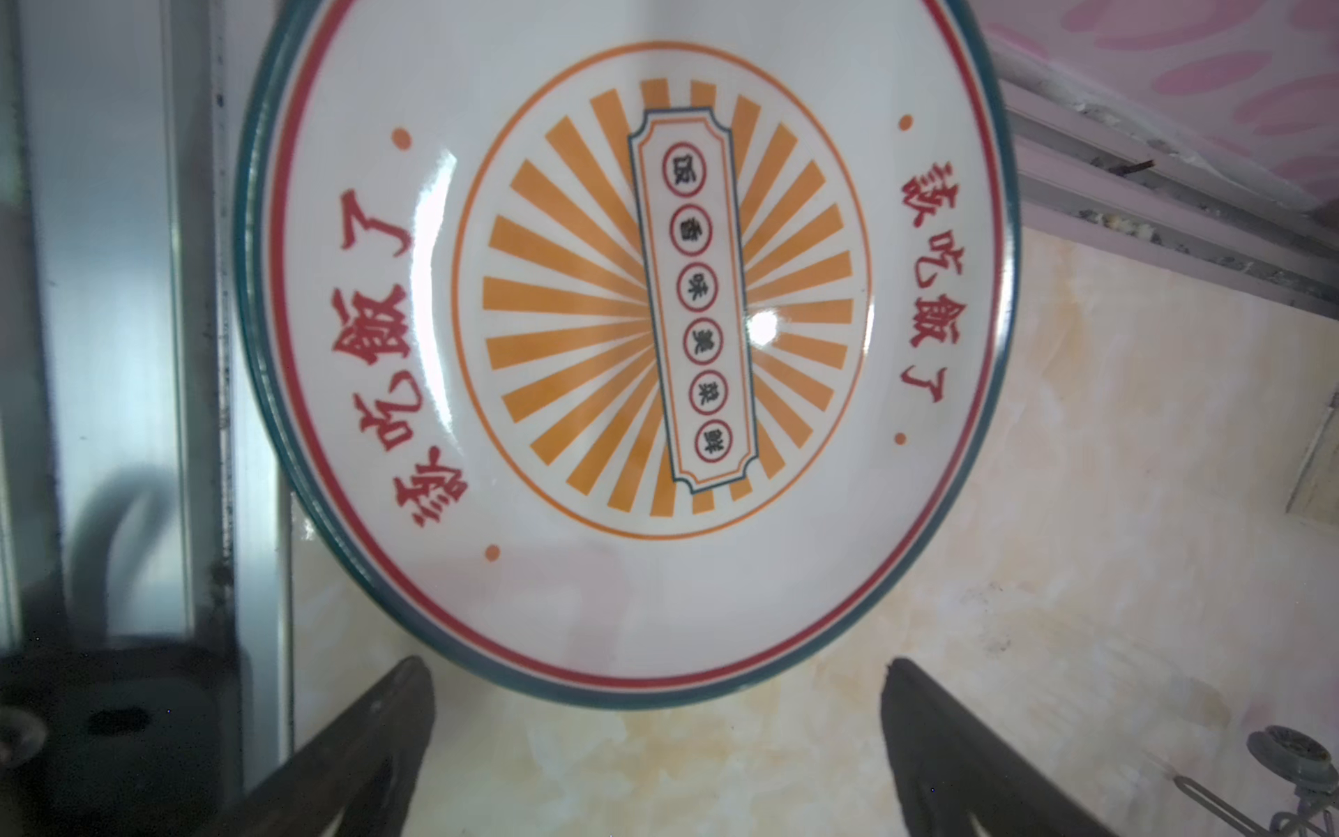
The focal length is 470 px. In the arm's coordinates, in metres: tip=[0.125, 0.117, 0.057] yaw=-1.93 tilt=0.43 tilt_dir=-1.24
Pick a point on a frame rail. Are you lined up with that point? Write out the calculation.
Frame rail: pixel (116, 326)
Spot straight below the gripper: (596, 580)
Gap right in the image ≈ -0.097 m
Gap up in the image ≈ 0.067 m
Image right, in the arm's axes = (cos(yaw), sin(yaw)) = (cos(-1.93), sin(-1.93)) = (-0.352, -0.936)
Image up, in the arm's axes = (-sin(yaw), cos(yaw)) = (0.936, -0.352)
Move = gap right * image right + gap up * image up = -0.097 * (-0.352, -0.936) + 0.067 * (0.936, -0.352) = (0.097, 0.067) m
Target = tip + move = (0.125, 0.117) + (0.097, 0.067) = (0.222, 0.184) m
Length of the move = sqrt(0.097^2 + 0.067^2) = 0.118 m
Lined up (within 0.02 m)? 0.118 >= 0.02, so no
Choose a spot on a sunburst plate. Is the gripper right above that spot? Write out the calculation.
Sunburst plate: pixel (623, 347)
Spot straight below the gripper: (596, 580)
Gap right in the image ≈ 0.009 m
Gap up in the image ≈ 0.061 m
Image right, in the arm's axes = (cos(yaw), sin(yaw)) = (cos(-1.93), sin(-1.93)) = (-0.352, -0.936)
Image up, in the arm's axes = (-sin(yaw), cos(yaw)) = (0.936, -0.352)
Move = gap right * image right + gap up * image up = 0.009 * (-0.352, -0.936) + 0.061 * (0.936, -0.352) = (0.054, -0.030) m
Target = tip + move = (0.125, 0.117) + (0.054, -0.030) = (0.179, 0.087) m
Length of the move = sqrt(0.054^2 + (-0.030)^2) = 0.062 m
Lined up (within 0.02 m)? 0.062 >= 0.02, so no
